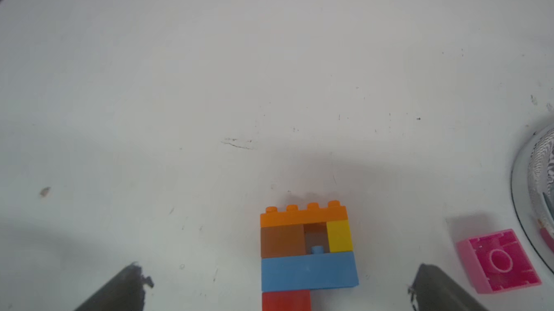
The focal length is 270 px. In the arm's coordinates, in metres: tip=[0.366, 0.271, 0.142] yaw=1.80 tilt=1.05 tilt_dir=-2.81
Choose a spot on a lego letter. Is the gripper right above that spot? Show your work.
Lego letter: pixel (306, 268)
Spot straight below the gripper: (297, 295)
Offset right in the picture ≈ 0.007 m
Offset up in the picture ≈ 0.013 m
Picture right, in the arm's axes = (cos(yaw), sin(yaw)) = (cos(1.80), sin(1.80)) = (-0.227, 0.974)
Picture up, in the arm's axes = (-sin(yaw), cos(yaw)) = (-0.974, -0.227)
Move = offset right × picture right + offset up × picture up = 0.007 × (-0.227, 0.974) + 0.013 × (-0.974, -0.227) = (-0.014, 0.004) m
New position = tip + move = (0.366, 0.271) + (-0.014, 0.004) = (0.352, 0.275) m
Distance to move = √((-0.014)² + 0.004²) = 0.015 m
Lined up (within 0.02 m)? 0.015 < 0.02, so yes
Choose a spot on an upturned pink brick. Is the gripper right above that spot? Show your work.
Upturned pink brick: pixel (498, 261)
Spot straight below the gripper: (297, 295)
Offset right in the picture ≈ 0.130 m
Offset up in the picture ≈ 0.018 m
Picture right, in the arm's axes = (cos(yaw), sin(yaw)) = (cos(1.80), sin(1.80)) = (-0.227, 0.974)
Picture up, in the arm's axes = (-sin(yaw), cos(yaw)) = (-0.974, -0.227)
Move = offset right × picture right + offset up × picture up = 0.130 × (-0.227, 0.974) + 0.018 × (-0.974, -0.227) = (-0.047, 0.123) m
New position = tip + move = (0.366, 0.271) + (-0.047, 0.123) = (0.319, 0.394) m
Distance to move = √((-0.047)² + 0.123²) = 0.132 m
Lined up (within 0.02 m)? 0.132 ≥ 0.02, so no
